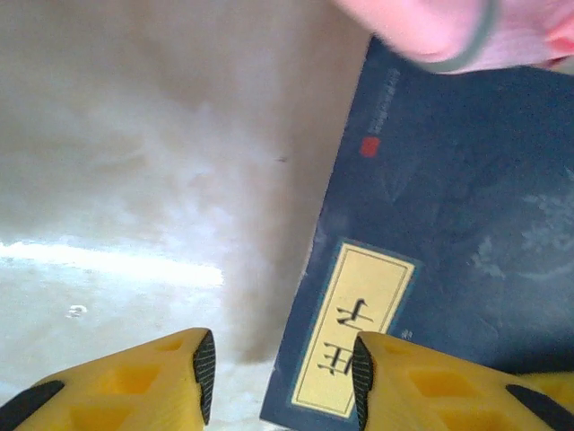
camera range gap point (x=21, y=289) over point (x=413, y=406): 6.5 cm
sensor-to-point (x=487, y=351) distance: 14.3 cm
lens-to-point (x=469, y=345) distance: 14.3 cm
point (x=192, y=114) or point (x=330, y=129) in front: point (x=192, y=114)
lens-to-point (x=235, y=197) distance: 16.0 cm
